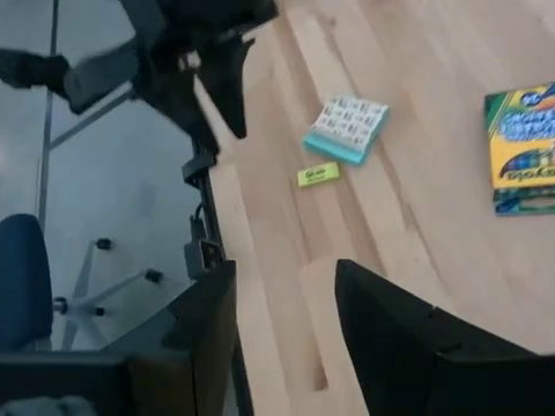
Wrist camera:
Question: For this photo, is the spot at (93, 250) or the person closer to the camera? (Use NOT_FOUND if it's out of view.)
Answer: NOT_FOUND

Question: Tell me the distance between the spot at (138, 28) and the spot at (522, 116). I need it in cm. Just the number.
Answer: 33.8

Question: Does the photo show a green-yellow crayon box?
Answer: yes

